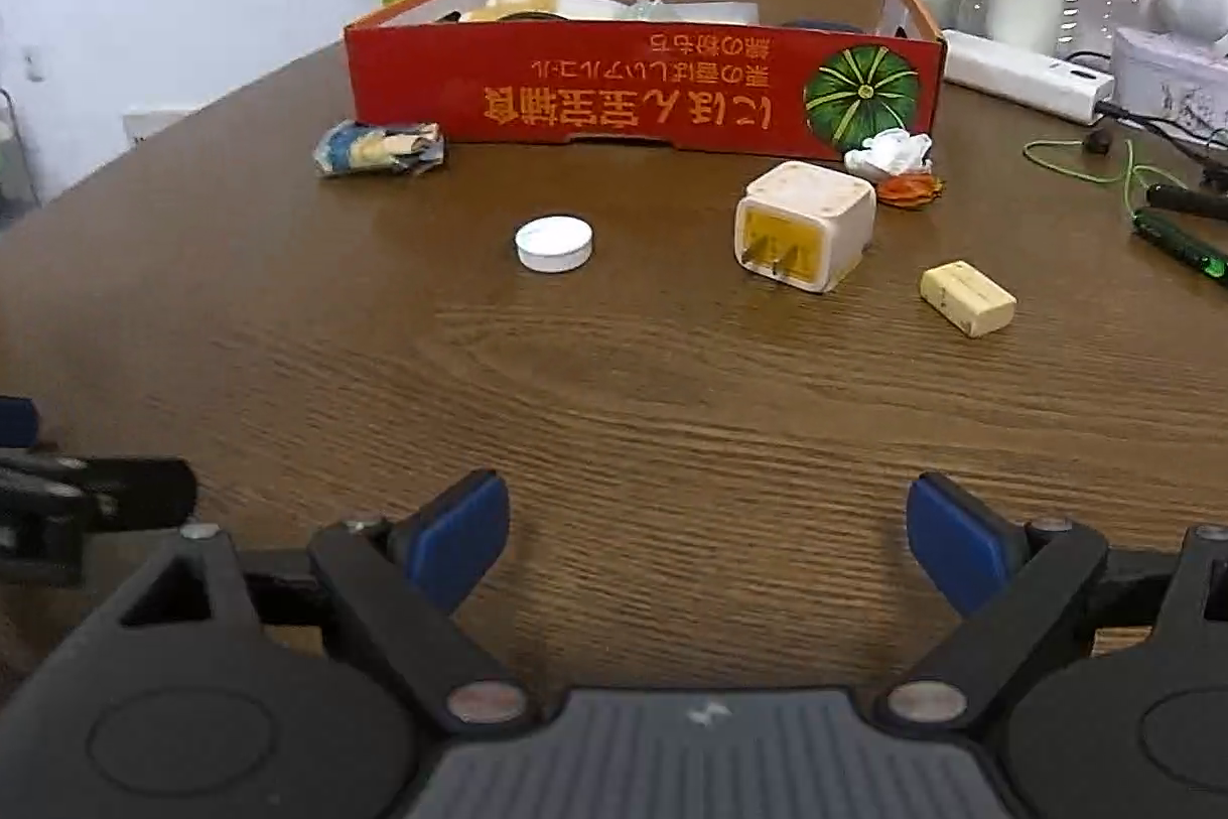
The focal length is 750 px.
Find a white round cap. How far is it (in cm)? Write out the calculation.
Pixel: (555, 244)
Edges: (514, 244), (593, 244)
Apparent size = 593 - 514 = 79 px
Actual size ~ 3.1 cm
Distance = focal length * actual size / apparent size = 750 * 3.1 / 79 = 29.4 cm
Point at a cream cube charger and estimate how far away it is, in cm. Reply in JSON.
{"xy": [802, 229], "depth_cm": 26.2}
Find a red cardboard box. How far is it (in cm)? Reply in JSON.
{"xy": [644, 103], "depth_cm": 37.1}
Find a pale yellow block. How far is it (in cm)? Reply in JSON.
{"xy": [968, 296], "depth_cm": 25.3}
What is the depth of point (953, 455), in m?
0.206
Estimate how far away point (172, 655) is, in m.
0.052
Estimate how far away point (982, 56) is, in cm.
49.5
